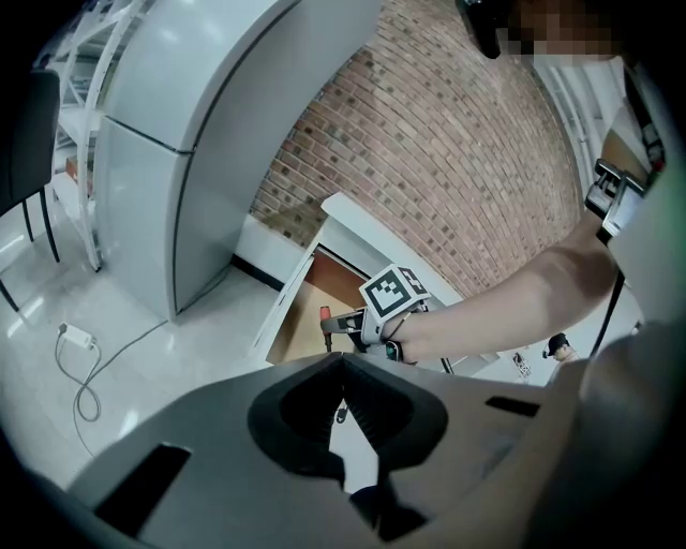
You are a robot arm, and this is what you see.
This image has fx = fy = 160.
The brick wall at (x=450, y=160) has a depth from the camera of 670 mm.
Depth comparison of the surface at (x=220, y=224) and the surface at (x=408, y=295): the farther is the surface at (x=220, y=224).
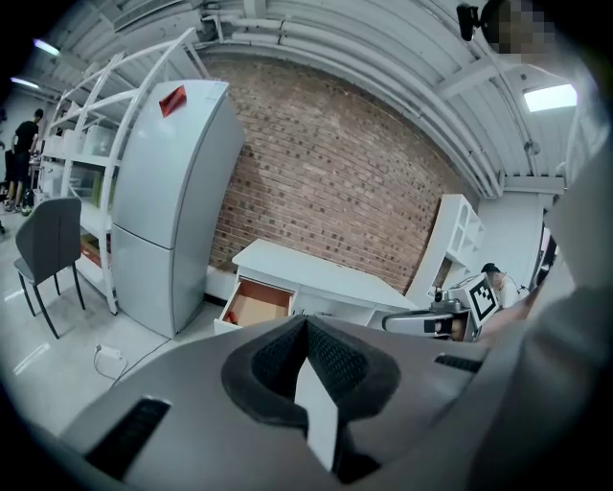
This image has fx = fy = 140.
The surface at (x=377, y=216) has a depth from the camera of 1296 mm.
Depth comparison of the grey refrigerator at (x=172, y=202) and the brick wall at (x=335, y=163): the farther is the brick wall.
